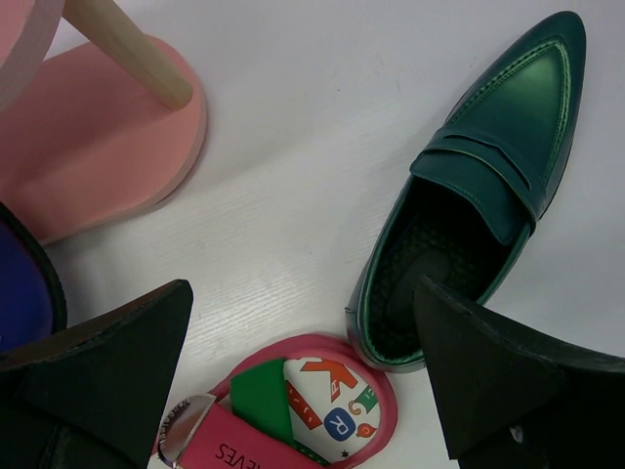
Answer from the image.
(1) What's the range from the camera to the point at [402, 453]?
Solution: 30.1 cm
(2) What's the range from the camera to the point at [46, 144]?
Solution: 36.7 cm
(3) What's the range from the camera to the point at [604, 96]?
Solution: 31.3 cm
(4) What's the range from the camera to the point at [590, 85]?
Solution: 31.6 cm
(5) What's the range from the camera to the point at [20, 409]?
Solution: 6.4 cm
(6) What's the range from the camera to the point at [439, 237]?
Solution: 28.4 cm
